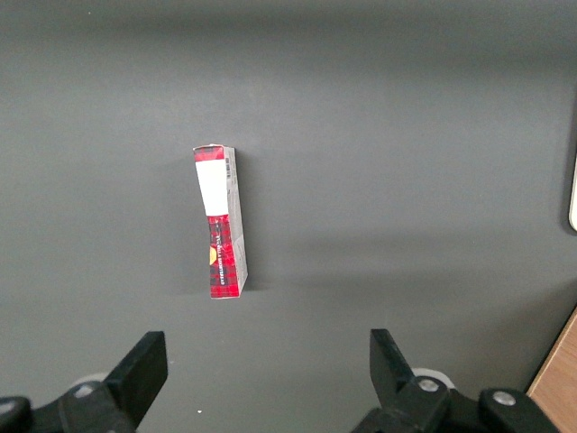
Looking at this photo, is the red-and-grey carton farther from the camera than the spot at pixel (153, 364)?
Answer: yes
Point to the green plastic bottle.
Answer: This image doesn't seem to have a green plastic bottle in it.
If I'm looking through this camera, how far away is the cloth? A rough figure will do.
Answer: The camera can't see the cloth from here.
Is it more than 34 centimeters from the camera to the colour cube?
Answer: The camera can't see the colour cube from here.
